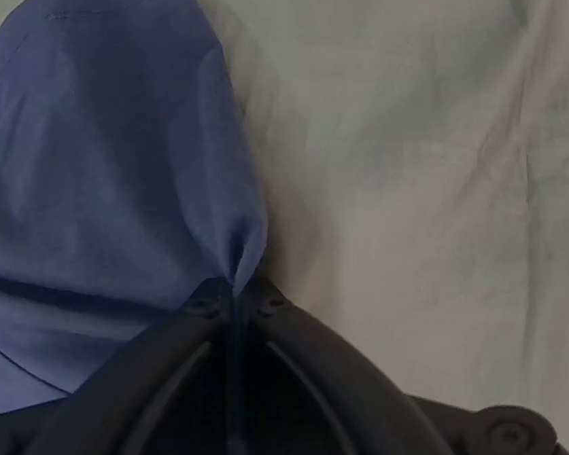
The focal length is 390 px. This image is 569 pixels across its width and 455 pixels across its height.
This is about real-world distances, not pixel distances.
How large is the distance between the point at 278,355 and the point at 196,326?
2.0 cm

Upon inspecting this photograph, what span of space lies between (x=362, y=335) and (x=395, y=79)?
90mm

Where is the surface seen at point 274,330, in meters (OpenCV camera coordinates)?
(-0.002, 0.023, 0.086)

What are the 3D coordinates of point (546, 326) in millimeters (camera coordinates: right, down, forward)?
(97, 43, 124)

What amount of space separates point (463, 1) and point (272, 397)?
0.165m

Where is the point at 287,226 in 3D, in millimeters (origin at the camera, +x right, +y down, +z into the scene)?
(1, 0, 127)

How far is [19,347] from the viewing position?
0.407ft

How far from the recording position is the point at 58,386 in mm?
119

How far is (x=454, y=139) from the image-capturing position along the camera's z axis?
0.130 meters

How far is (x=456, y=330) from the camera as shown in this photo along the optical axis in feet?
0.405

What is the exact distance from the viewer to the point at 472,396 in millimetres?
121

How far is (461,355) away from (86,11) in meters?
0.199

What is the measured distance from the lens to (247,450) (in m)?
0.099

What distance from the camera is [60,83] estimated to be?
12.7cm

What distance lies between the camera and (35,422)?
0.056m

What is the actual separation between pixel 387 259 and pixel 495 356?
0.055m

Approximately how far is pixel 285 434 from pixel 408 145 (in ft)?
0.321

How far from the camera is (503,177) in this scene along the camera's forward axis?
0.129 m
